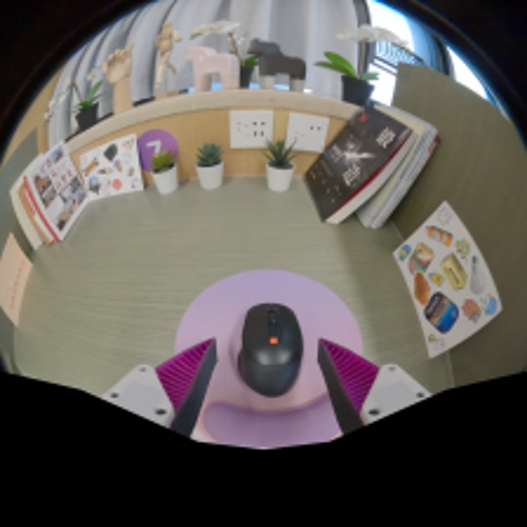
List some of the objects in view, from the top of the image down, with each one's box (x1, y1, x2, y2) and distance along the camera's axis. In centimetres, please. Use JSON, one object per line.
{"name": "black book", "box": [306, 108, 416, 224], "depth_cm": 28.4}
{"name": "white electrical outlet", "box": [231, 111, 273, 148], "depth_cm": 36.1}
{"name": "white electrical outlet", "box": [287, 113, 329, 153], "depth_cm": 37.4}
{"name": "purple round sign", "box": [139, 129, 179, 172], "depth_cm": 35.5}
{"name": "sticker sheet", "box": [80, 134, 144, 200], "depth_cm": 36.8}
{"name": "small potted succulent", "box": [264, 139, 296, 193], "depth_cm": 39.9}
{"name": "small potted succulent", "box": [195, 144, 224, 191], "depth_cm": 37.0}
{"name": "small potted succulent", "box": [151, 151, 179, 195], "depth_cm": 36.8}
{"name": "black computer mouse", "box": [238, 303, 303, 398], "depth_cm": 17.9}

